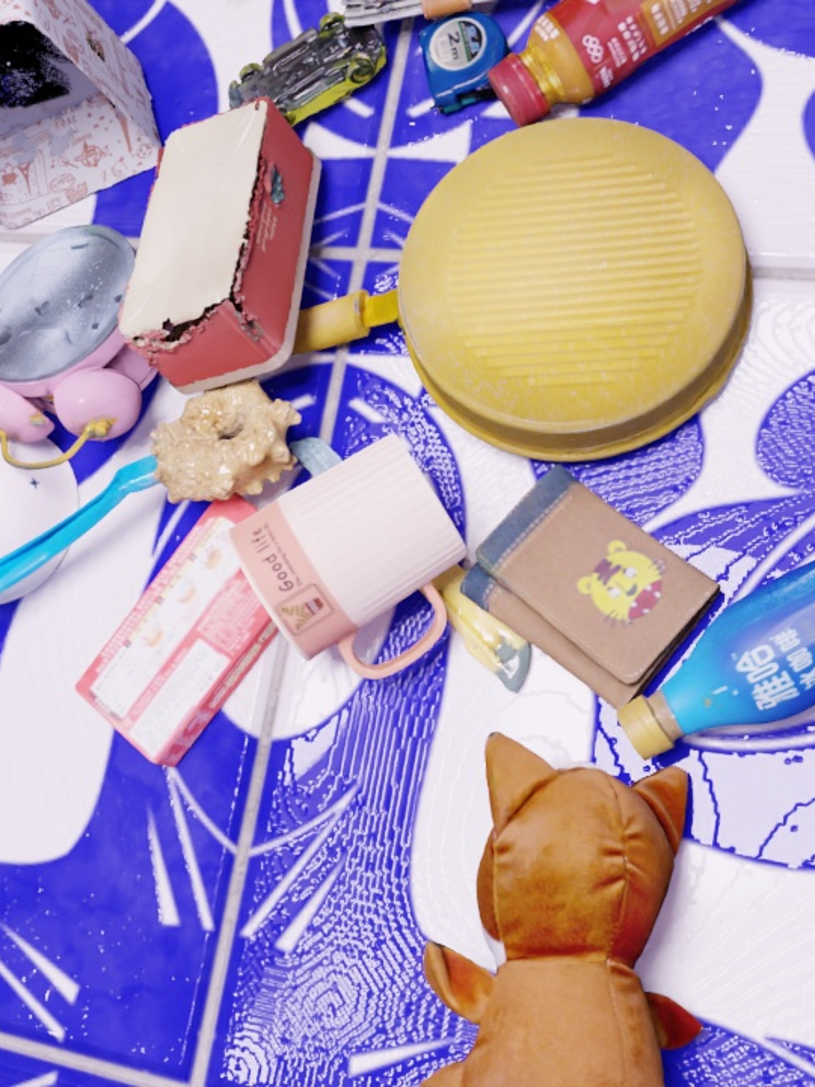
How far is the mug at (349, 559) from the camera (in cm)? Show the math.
Opposite edges: (261, 600), (436, 492)
True span ≈ 11.2 cm
Apparent span = √((436 - 261)² + (600 - 492)²) = 206 px
Focal length ≈ 1380 px
Distance = focal length · true span / apparent span = 1380 · 11.2 / 206 = 75.0 cm
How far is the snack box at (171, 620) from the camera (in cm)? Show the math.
Opposite edges: (255, 510), (101, 715)
True span ≈ 15.1 cm
Apparent span = √((255 - 101)² + (715 - 510)²) = 256 px
Distance = focal length · true span / apparent span = 1380 · 15.1 / 256 = 81.4 cm
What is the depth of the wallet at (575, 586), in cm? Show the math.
Opposite edges: (501, 522), (673, 652)
True span ≈ 11.6 cm
Apparent span = √((673 - 501)² + (652 - 522)²) = 216 px
Distance = focal length · true span / apparent span = 1380 · 11.6 / 216 = 74.1 cm
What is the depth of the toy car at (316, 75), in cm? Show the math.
Opposite edges: (238, 106), (366, 25)
True span ≈ 9.5 cm
Apparent span = √((366 - 238)² + (106 - 25)²) = 151 px
Distance = focal length · true span / apparent span = 1380 · 9.5 / 151 = 86.8 cm
